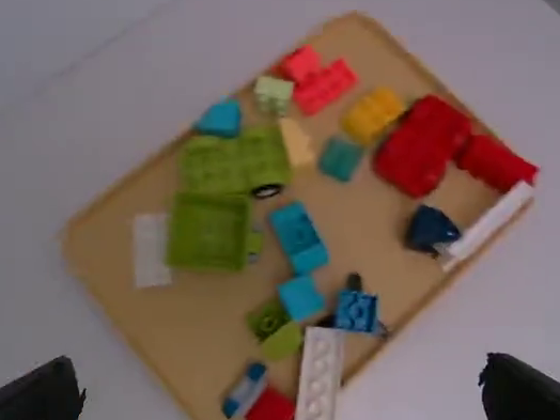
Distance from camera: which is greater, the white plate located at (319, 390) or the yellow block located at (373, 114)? the yellow block
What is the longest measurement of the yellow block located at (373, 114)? 6.1 centimeters
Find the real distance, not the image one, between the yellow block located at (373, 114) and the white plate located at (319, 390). 25.0 centimeters
